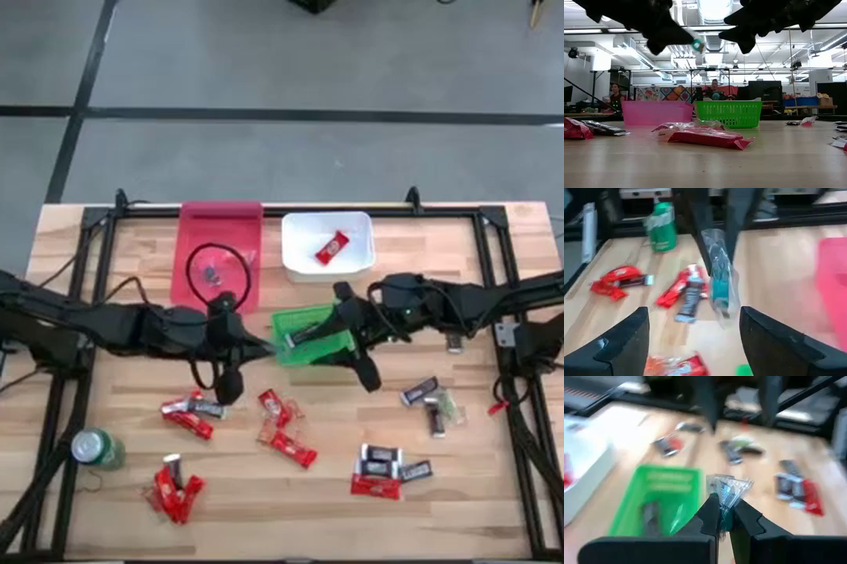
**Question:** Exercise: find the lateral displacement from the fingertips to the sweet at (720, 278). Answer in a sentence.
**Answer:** The off-center distance of the sweet at (720, 278) from the gripper centerline is 1.7 cm to the right.

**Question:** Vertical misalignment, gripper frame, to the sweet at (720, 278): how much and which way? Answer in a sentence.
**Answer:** In the eye-in-hand camera, the up/down gap between the gripper's aim and the sweet at (720, 278) is 0.5 cm up.

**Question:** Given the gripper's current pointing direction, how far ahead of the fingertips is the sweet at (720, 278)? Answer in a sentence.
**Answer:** The approach-axis offset between the TCP and the sweet at (720, 278) is 4.4 cm.

